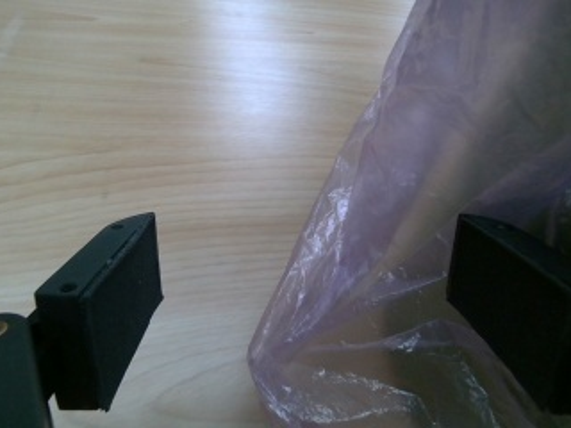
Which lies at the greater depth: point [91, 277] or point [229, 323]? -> point [229, 323]
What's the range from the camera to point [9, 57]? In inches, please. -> 9.6
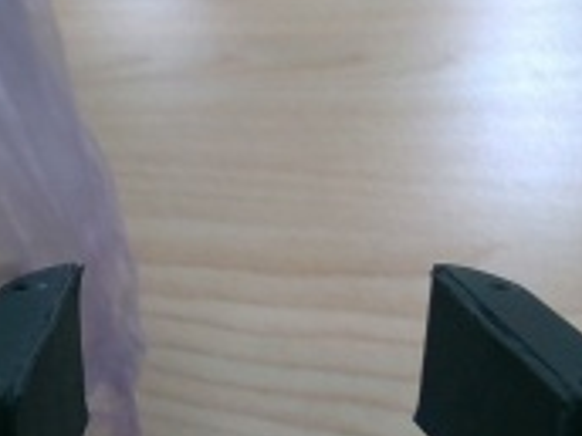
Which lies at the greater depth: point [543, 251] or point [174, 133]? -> point [174, 133]
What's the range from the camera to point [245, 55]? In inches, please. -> 11.5
